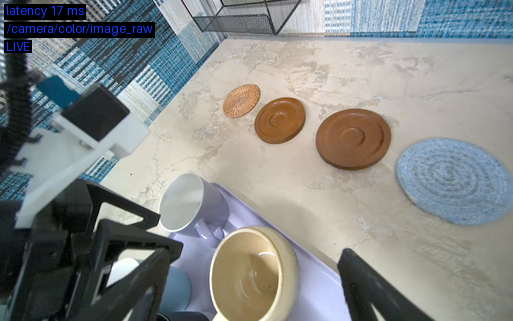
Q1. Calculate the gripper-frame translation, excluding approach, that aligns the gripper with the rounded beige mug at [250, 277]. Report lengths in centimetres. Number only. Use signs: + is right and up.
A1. (-0.2, -16.8)

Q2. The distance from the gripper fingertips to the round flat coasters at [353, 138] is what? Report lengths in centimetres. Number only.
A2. 27.9

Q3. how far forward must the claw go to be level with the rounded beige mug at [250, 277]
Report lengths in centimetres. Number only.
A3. 9.5

